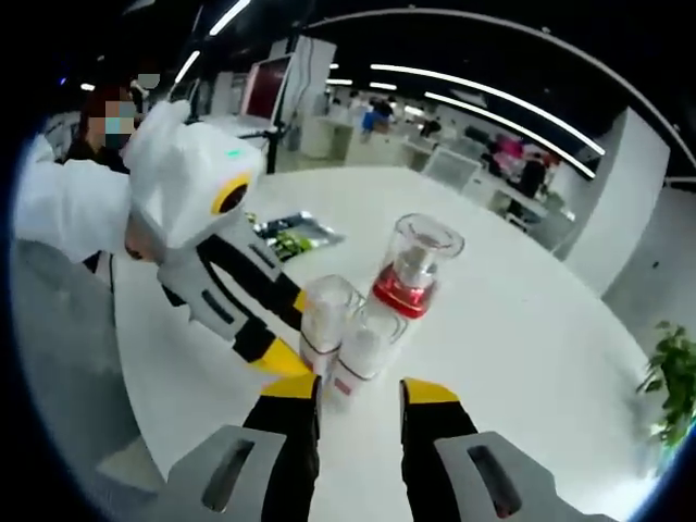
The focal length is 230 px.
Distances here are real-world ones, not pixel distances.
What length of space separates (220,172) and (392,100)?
496.3cm

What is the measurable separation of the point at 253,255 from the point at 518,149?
184.53 inches

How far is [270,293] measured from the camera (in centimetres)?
16.7

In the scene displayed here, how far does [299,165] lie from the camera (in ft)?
9.514

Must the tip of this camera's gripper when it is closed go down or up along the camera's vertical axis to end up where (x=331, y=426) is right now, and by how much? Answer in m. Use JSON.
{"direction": "down", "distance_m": 0.081}

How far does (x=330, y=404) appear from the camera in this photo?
0.187m

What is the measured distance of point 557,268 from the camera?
63.5 cm

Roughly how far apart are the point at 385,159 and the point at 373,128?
0.608 metres

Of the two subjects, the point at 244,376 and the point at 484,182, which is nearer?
the point at 244,376

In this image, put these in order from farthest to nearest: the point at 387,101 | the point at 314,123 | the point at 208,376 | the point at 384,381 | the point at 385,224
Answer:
the point at 387,101, the point at 314,123, the point at 385,224, the point at 384,381, the point at 208,376

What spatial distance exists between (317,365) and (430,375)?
143mm

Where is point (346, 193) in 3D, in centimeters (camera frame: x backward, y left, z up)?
(-58.4, 4.3, 20.9)

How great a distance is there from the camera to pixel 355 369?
0.134 m

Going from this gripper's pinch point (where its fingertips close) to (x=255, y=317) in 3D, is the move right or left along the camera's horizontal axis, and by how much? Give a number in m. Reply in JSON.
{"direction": "left", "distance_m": 0.081}

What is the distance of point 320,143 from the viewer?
10.342 ft

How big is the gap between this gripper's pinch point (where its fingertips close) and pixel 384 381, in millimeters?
108

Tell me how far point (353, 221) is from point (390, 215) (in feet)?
0.361

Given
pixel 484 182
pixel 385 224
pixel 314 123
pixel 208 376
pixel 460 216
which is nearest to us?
pixel 208 376

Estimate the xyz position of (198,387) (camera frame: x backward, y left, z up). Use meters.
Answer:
(-0.156, 0.155, -0.109)

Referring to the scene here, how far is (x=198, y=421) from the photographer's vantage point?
0.433 feet

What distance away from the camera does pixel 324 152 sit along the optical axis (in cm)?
326.4

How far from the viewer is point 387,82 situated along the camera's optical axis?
3.430m

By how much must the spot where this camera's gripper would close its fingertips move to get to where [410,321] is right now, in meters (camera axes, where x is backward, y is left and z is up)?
(-0.005, -0.017, 0.026)

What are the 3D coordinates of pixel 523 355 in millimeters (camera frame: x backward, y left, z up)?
(-283, -255, -131)

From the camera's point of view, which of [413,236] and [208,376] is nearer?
[413,236]

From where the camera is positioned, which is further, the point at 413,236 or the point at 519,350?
the point at 519,350

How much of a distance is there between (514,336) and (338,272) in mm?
306
